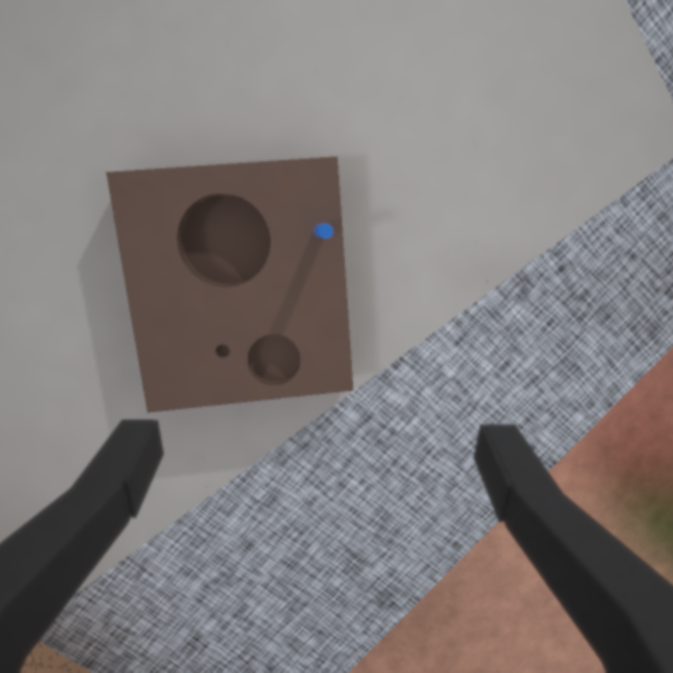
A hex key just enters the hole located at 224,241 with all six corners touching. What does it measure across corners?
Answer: approximately 4.8 cm
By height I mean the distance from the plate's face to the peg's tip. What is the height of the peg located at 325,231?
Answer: approximately 3.0 cm
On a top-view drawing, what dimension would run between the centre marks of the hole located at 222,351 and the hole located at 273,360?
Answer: approximately 2.8 cm
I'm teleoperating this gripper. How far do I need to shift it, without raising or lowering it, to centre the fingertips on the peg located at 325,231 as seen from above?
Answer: approximately 5.1 cm
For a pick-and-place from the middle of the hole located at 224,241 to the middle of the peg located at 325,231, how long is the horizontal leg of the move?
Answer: approximately 5.0 cm
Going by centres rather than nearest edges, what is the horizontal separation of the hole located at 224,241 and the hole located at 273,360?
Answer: approximately 6.9 cm
